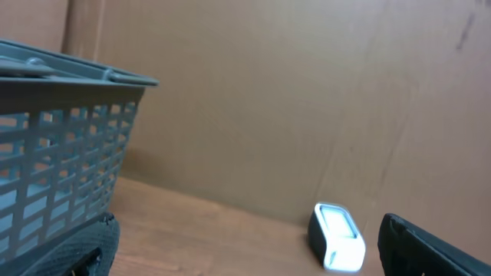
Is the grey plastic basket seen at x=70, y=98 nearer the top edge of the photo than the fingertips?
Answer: Yes.
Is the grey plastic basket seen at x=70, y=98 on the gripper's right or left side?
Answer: Left.
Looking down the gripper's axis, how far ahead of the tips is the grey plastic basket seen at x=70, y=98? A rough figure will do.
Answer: 15 centimetres.
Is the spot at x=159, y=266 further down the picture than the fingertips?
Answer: Yes.
